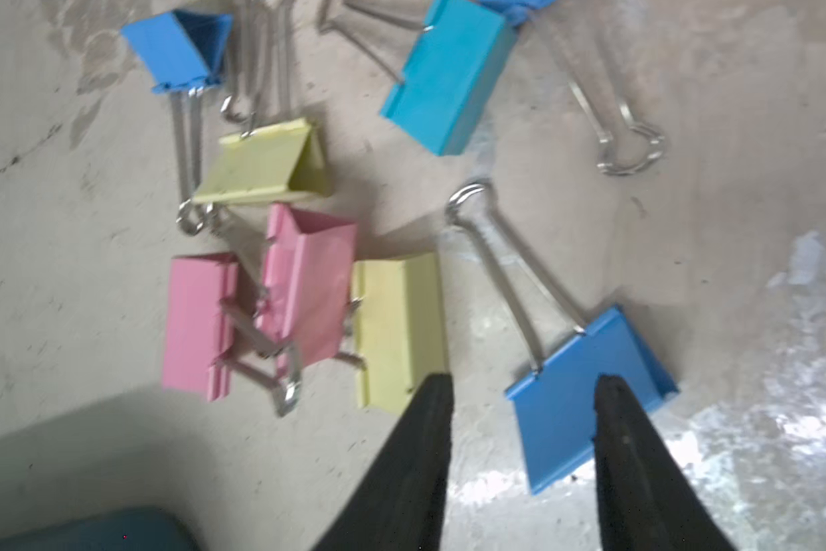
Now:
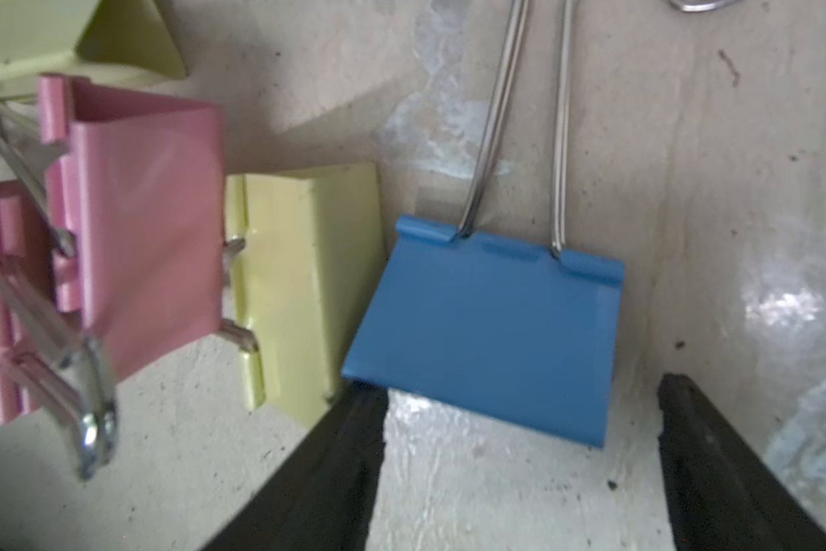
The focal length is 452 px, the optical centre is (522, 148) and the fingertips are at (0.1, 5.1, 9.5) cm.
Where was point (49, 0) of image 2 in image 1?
[268, 153]
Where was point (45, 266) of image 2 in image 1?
[251, 305]
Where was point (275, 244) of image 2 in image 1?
[379, 299]
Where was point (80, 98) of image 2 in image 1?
[298, 219]
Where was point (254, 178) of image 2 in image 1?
[369, 262]
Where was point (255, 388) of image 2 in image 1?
[363, 392]
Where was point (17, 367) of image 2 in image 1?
[231, 362]
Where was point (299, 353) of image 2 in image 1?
[389, 366]
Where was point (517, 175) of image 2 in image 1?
[518, 265]
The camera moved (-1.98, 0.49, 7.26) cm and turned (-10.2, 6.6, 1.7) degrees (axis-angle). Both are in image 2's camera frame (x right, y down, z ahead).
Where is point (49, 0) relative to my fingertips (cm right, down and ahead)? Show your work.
In image 1: (268, 153)
Lens distortion: small
Without the rotation = (268, 153) rotated by (10.2, -6.6, -1.7) degrees = (189, 78)
Shift in x = 189 - 49 = 140 px
Pixels from centre = 189 - 522 = -333 px
Depth = (focal length · move right - pixels from centre · move ahead) / shift = (452 · (-1.98) - (-333) · 7.26) / 140 = (-894.96 - (-2417.58)) / 140 = 1522.62 / 140 = 10.9 cm
Right of the camera ≈ -11.5 cm
Down from the camera ≈ -3.4 cm
Offset = (right, down, depth) - fingertips = (-11.5, -3.4, 10.9) - (0.1, 5.1, 9.5) = (-11.6, -8.5, 1.4) cm
Between the fingers? no
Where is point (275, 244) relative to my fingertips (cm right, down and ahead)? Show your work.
In image 1: (379, 299)
Lens distortion: small
Without the rotation = (379, 299) rotated by (10.2, -6.6, -1.7) degrees = (330, 223)
Shift in x = 330 - 275 = 55 px
Pixels from centre = 330 - 522 = -192 px
Depth = (focal length · move right - pixels from centre · move ahead) / shift = (452 · (-1.98) - (-192) · 7.26) / 55 = (-894.96 - (-1393.92)) / 55 = 498.96 / 55 = 9.1 cm
Right of the camera = (x - centre x) · depth / focal length = (275 - 522) · 9.1 / 452 = -5.0 cm
Down from the camera = (y - centre y) · depth / focal length = (244 - 148) · 9.1 / 452 = 1.9 cm
Offset = (right, down, depth) - fingertips = (-5.0, 1.9, 9.1) - (0.1, 5.1, 9.5) = (-5.1, -3.2, -0.4) cm
Between the fingers? no
